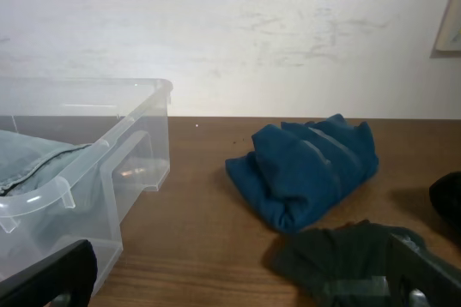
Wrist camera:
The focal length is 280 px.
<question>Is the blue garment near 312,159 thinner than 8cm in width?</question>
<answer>no</answer>
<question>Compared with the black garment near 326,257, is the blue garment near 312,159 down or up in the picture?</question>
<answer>up</answer>
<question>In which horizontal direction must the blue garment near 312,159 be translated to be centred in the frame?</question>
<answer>left</answer>
